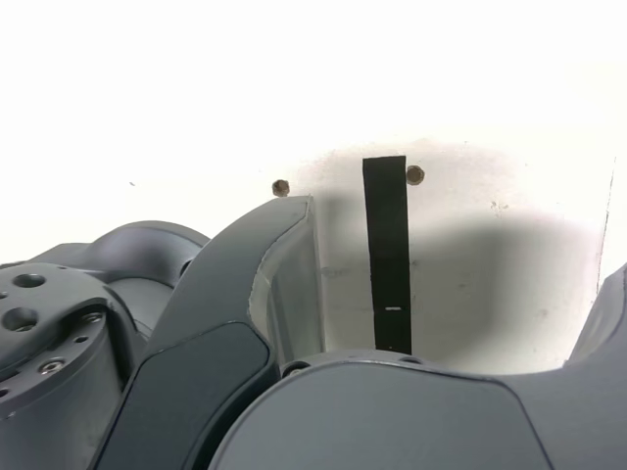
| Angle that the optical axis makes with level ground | 69 degrees |
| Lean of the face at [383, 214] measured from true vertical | 90 degrees |
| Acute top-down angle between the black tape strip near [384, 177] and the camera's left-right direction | 83 degrees |
